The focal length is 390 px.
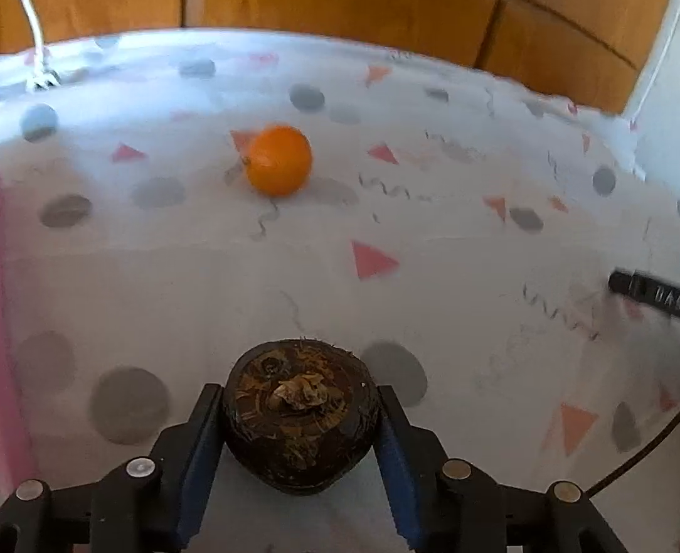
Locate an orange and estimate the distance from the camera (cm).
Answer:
(277, 161), 19.5 cm

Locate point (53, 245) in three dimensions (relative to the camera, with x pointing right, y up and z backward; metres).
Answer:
(-0.139, 0.017, -0.150)

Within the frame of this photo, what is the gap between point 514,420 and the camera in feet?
0.49

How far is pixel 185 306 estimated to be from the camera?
0.491ft

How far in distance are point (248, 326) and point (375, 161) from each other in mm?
170

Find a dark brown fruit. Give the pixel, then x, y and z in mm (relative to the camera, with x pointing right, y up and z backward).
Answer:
(300, 413), at (-10, -36, -95)

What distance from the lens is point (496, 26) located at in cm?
41.7

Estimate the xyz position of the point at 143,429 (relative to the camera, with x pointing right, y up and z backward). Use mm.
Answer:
(-66, -52, -111)

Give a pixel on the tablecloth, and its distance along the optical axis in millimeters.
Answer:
(199,294), 156 millimeters

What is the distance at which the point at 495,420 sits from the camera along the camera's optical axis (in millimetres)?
147

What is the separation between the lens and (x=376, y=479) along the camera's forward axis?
0.12 metres

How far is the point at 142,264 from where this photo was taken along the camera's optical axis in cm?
15.8

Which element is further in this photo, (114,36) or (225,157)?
(114,36)

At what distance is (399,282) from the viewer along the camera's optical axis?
19.0 cm

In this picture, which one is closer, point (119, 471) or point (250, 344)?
point (119, 471)

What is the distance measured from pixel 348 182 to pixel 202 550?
0.21 meters

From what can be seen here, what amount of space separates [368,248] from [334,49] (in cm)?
30.9

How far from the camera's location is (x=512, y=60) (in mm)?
460

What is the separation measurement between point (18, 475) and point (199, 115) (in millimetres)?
266

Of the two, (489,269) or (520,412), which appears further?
(489,269)
